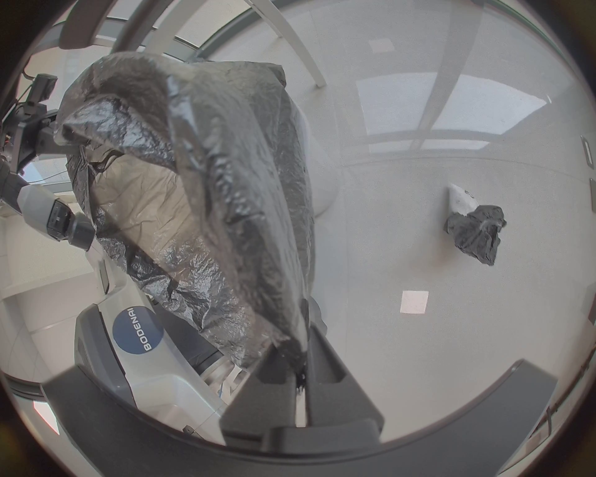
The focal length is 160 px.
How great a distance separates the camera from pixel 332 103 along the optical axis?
34.1cm

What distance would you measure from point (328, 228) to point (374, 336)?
1.108ft

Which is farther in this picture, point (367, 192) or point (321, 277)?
point (321, 277)

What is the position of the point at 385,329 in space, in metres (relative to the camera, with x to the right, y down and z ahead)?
(0.241, 0.250, 0.374)

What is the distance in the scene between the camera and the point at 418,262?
318mm

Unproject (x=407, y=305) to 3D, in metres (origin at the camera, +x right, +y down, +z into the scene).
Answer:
(0.279, 0.169, 0.340)

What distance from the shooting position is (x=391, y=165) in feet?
1.027

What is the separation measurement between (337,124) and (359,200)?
0.667 ft

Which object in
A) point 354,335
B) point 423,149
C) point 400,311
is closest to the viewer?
point 423,149

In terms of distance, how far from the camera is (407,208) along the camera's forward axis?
0.313 metres

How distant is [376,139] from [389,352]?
575 mm

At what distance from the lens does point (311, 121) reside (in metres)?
0.376

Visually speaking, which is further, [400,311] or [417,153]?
[400,311]

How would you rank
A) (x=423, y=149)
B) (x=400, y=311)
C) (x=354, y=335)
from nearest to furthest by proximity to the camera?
1. (x=423, y=149)
2. (x=400, y=311)
3. (x=354, y=335)

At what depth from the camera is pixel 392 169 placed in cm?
31.3

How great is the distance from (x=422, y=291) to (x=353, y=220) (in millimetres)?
246

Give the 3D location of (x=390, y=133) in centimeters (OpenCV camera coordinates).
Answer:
(21.4, -24.2, 29.8)

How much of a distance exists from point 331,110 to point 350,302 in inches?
20.33

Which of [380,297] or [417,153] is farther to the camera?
[380,297]

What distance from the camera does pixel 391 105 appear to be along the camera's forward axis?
0.279 m

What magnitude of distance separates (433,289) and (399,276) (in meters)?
0.095

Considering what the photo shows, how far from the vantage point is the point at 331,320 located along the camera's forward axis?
1.457ft

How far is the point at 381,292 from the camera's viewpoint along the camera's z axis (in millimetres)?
369
